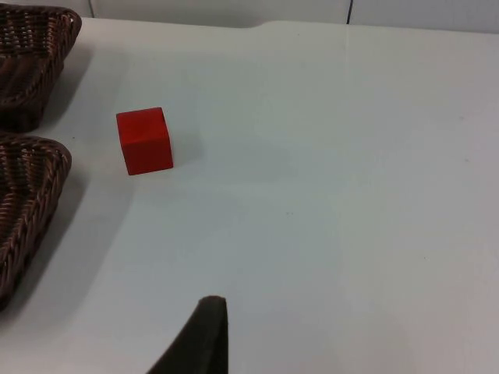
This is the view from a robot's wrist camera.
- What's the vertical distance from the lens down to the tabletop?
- The camera is at 15.0 inches.
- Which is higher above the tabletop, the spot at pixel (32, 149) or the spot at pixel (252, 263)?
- The spot at pixel (32, 149) is higher.
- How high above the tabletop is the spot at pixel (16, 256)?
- It's 2.2 inches up.
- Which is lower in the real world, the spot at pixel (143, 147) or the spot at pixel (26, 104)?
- It's the spot at pixel (143, 147).
